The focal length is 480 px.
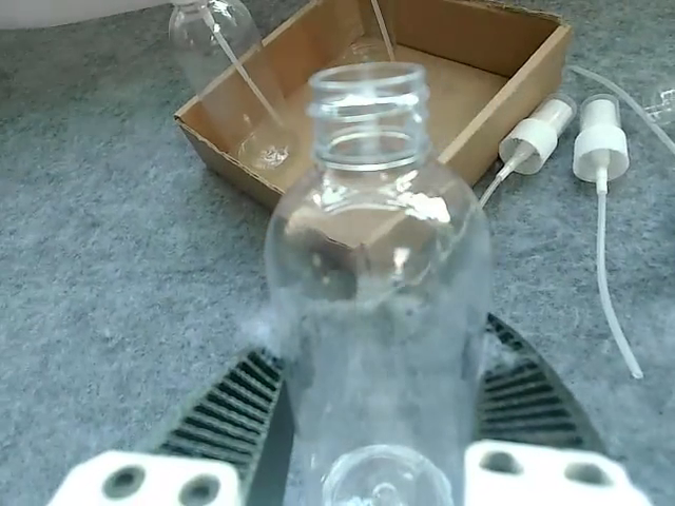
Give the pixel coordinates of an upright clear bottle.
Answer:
[380, 254]

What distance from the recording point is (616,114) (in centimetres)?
23.5

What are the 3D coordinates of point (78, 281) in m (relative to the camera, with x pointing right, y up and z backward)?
(-0.150, -0.017, -0.277)

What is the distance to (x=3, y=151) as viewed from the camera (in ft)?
1.219

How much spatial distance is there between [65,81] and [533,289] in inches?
15.98

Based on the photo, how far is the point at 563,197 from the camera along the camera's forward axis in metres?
0.229

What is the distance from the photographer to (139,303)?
0.257 metres

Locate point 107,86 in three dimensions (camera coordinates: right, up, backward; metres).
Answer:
(-0.185, 0.133, -0.385)

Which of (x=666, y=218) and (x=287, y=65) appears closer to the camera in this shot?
(x=666, y=218)

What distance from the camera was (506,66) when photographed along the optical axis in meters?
0.273

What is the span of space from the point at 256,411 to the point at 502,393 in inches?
1.97

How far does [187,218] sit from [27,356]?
11.1 centimetres

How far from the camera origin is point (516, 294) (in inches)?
8.23

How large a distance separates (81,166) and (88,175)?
0.014 m

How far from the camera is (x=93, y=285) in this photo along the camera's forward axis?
0.894 feet

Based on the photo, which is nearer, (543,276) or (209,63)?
(543,276)

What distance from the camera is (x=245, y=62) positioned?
0.794 feet
